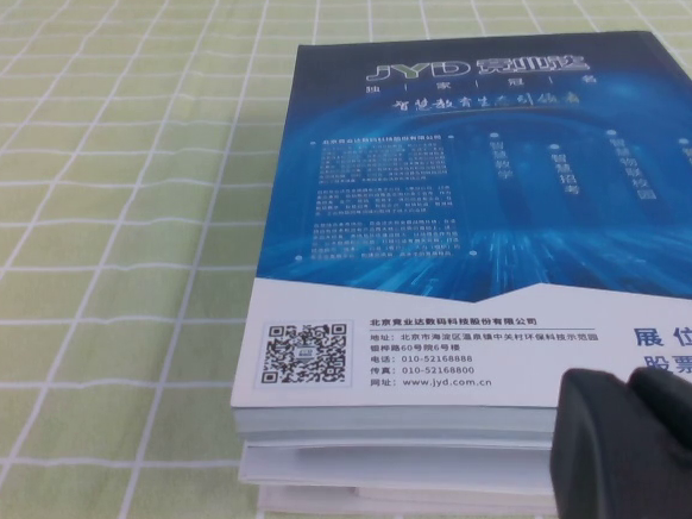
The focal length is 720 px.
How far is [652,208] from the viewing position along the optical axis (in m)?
0.292

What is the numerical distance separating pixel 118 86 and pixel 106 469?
0.360 m

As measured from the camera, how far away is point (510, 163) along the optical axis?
1.064ft

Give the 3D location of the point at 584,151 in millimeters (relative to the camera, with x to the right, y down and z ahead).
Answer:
(108, -49, 329)

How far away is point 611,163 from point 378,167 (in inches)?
4.01

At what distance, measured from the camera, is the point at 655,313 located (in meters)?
0.245

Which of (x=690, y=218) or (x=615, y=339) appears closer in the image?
(x=615, y=339)

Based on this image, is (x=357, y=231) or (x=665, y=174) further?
(x=665, y=174)

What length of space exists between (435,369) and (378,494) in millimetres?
55

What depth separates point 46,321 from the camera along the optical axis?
338mm

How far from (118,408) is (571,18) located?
534 millimetres

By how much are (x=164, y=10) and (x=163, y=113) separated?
224 mm

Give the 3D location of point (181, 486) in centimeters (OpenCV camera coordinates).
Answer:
(-6.1, 8.4, 26.5)

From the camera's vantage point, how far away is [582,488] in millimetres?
97

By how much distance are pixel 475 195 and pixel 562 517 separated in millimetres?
209

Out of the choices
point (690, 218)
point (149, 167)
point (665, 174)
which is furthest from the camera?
point (149, 167)

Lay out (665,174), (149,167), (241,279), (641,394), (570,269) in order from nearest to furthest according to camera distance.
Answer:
(641,394)
(570,269)
(665,174)
(241,279)
(149,167)

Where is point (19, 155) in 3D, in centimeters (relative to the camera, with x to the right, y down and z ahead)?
(-21.1, -6.7, 46.8)

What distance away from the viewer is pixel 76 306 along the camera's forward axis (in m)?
0.347

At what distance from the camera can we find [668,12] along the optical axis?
25.73 inches

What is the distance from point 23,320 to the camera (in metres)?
0.340

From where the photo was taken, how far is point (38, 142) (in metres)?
0.481

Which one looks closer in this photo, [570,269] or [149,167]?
[570,269]
